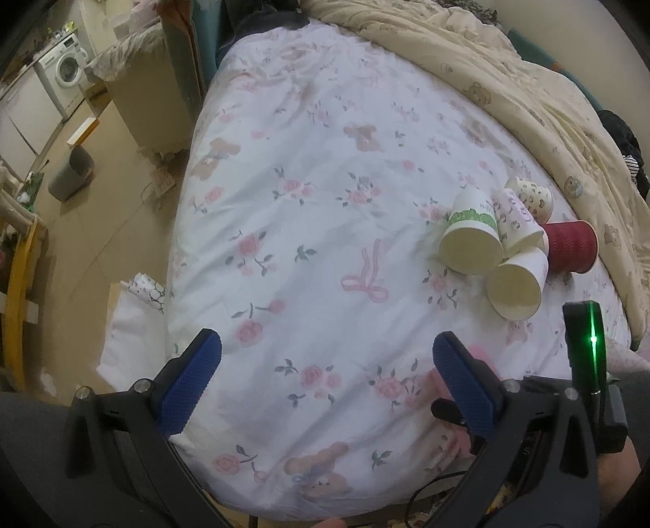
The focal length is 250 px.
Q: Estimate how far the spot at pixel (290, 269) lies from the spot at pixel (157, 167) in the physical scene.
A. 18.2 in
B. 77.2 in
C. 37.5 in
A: C
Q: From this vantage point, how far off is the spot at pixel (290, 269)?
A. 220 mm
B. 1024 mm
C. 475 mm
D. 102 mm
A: A
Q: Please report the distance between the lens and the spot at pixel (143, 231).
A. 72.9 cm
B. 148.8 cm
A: A
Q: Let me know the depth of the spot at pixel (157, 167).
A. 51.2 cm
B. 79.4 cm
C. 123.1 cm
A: B
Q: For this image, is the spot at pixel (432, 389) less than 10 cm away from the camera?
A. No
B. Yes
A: A
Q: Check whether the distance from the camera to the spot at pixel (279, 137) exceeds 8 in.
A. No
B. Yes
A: B
